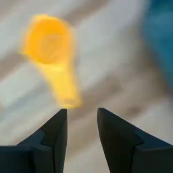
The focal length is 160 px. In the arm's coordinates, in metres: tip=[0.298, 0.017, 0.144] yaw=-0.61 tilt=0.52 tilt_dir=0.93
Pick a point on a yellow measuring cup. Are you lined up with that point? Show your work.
Yellow measuring cup: at (49, 45)
Spot straight below the gripper: (72, 114)
Offset right in the image ≈ -0.039 m
Offset up in the image ≈ 0.115 m
Image right, in the arm's axes = (cos(yaw), sin(yaw)) = (cos(-0.61), sin(-0.61)) = (0.820, -0.573)
Image up, in the arm's axes = (-sin(yaw), cos(yaw)) = (0.573, 0.820)
Move = offset right × image right + offset up × image up = -0.039 × (0.820, -0.573) + 0.115 × (0.573, 0.820) = (0.034, 0.117) m
Target = tip + move = (0.298, 0.017) + (0.034, 0.117) = (0.332, 0.134) m
Distance to move = √(0.034² + 0.117²) = 0.122 m
Lined up (within 0.02 m)? 0.122 ≥ 0.02, so no
